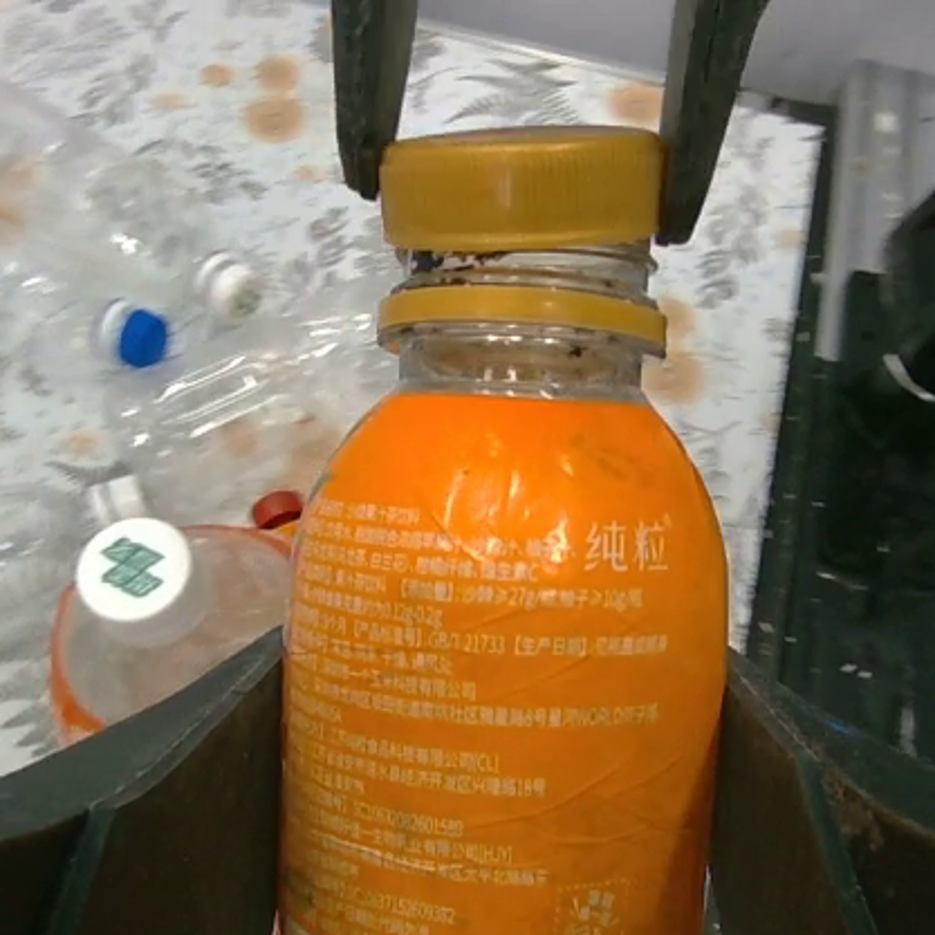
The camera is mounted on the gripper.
If the orange bottle at 507,644 were pushed straight away from the white cap at 137,572, which way would it move from the camera's view, right or left? Right.
Compared with the white cap at 137,572, which side edge of the frame is the orange bottle at 507,644 closer to, right or left? Right.
